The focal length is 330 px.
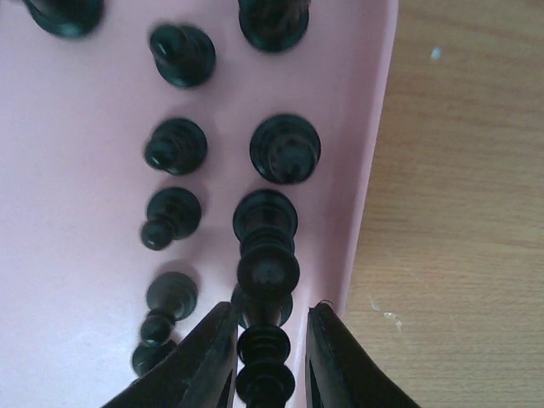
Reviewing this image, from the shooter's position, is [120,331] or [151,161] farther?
[120,331]

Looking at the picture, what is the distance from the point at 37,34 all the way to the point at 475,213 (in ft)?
0.451

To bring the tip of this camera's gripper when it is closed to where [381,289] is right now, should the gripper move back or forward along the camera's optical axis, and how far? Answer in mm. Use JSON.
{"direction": "forward", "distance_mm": 17}

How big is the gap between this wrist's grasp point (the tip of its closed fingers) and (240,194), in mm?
38

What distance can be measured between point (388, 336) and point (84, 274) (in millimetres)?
104

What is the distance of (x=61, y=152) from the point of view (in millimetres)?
94

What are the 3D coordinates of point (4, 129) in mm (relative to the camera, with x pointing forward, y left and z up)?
(92, 75, 21)

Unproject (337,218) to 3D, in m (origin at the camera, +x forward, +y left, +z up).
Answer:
(0.102, -0.020, -0.005)

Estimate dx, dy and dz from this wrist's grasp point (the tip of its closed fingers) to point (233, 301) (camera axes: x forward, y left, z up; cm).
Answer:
(0.8, 1.3, 0.4)

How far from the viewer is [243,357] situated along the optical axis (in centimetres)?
7.8

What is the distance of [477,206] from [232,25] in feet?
0.303

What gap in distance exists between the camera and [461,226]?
108 mm

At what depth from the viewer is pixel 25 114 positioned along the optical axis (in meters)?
0.091

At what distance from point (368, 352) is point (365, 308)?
1.8 centimetres

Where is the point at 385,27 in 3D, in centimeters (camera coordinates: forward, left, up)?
(9.0, -3.1, 4.8)

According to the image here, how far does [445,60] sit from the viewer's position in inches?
3.73

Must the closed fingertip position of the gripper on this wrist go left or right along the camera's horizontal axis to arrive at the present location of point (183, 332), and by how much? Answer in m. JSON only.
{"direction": "left", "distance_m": 0.031}

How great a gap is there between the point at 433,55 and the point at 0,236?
0.455ft

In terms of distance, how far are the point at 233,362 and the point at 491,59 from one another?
0.111 metres

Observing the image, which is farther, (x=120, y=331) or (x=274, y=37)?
(x=120, y=331)

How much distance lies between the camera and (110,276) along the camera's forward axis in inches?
4.11

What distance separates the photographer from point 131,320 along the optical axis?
0.109 metres

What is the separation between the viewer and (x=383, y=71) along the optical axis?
93 millimetres

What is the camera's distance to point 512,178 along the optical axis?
0.105 metres
